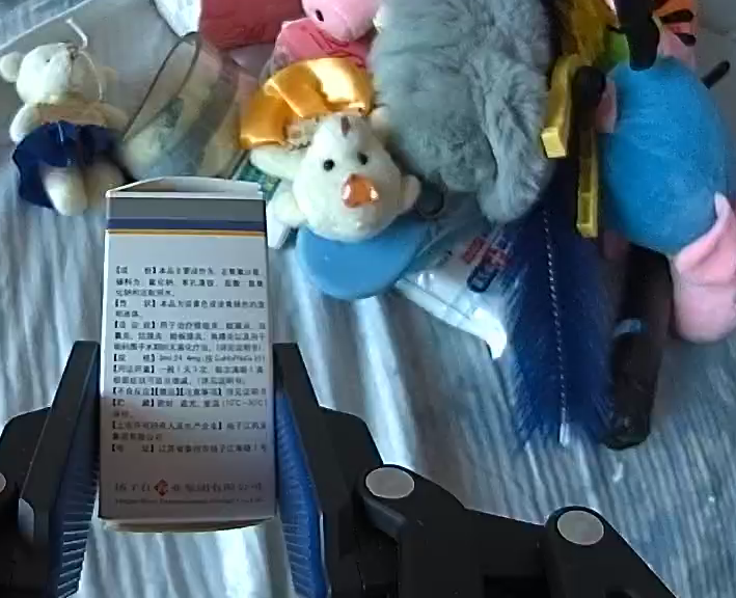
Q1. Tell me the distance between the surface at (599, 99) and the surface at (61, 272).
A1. 28.8 cm

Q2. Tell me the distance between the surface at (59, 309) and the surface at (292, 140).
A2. 13.7 cm

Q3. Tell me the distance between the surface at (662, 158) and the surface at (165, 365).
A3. 30.6 cm

